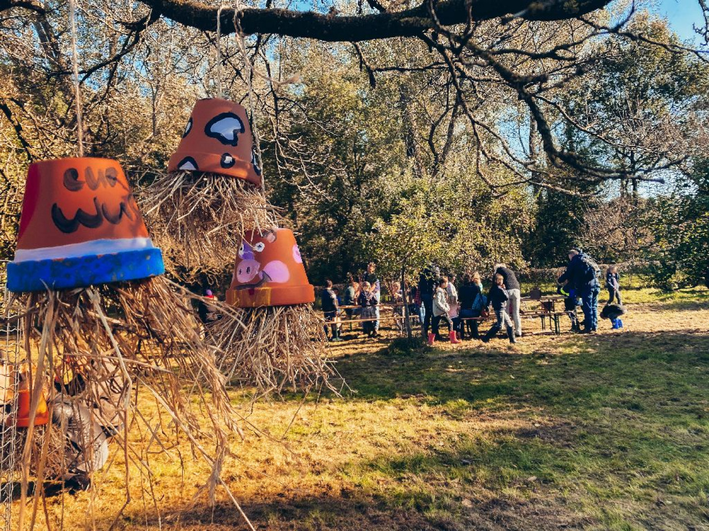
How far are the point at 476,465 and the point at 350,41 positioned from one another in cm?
365

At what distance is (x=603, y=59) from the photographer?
357cm

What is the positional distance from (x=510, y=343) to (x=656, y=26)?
1551 cm

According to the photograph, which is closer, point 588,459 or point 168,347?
point 168,347

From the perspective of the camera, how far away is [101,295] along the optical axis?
1.45 metres

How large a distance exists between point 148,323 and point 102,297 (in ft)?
0.51

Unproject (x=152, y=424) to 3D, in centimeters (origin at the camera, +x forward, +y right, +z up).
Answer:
(591, -241, -189)

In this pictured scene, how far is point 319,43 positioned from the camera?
11477 millimetres

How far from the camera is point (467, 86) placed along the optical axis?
1307cm

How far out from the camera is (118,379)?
3150 millimetres

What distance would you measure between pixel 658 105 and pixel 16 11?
21365 millimetres

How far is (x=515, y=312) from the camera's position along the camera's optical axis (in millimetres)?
10664

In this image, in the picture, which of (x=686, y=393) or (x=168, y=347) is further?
(x=686, y=393)

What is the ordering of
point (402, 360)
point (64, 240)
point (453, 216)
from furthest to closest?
point (453, 216)
point (402, 360)
point (64, 240)

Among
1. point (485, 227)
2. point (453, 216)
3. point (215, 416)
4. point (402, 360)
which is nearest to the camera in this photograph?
point (215, 416)

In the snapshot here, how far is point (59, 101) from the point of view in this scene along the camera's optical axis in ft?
39.4

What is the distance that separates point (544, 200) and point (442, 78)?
9664mm

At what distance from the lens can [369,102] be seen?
18.8 meters

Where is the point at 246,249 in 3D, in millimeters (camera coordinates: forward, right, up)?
(2414, -526, 80)

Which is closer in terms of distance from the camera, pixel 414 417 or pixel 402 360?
pixel 414 417

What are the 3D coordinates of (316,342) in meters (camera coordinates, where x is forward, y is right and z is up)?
(2.67, -0.20, -0.41)

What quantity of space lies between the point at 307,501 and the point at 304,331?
6.99ft

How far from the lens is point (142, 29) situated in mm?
4074
